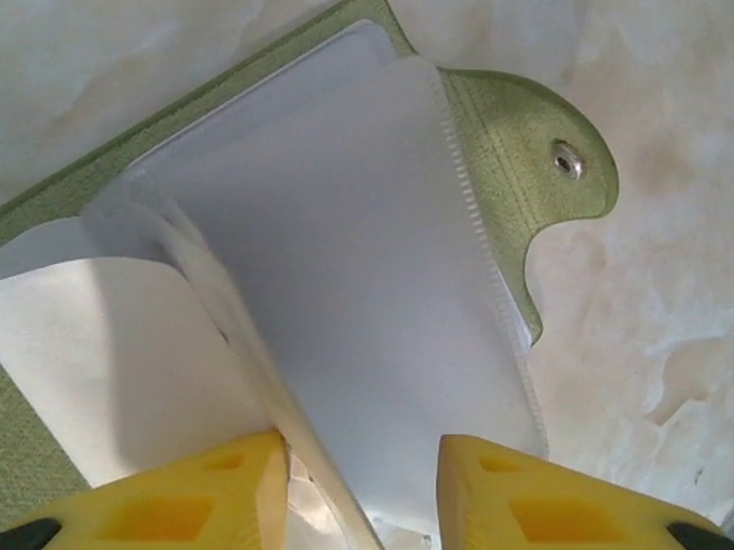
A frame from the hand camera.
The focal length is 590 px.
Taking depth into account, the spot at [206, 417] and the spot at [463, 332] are three inches apart.
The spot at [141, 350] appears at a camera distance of three inches.
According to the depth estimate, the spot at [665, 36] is seven inches from the camera.
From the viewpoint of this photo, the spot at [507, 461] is three inches away.
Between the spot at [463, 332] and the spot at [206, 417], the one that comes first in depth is the spot at [206, 417].
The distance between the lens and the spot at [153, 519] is three inches.
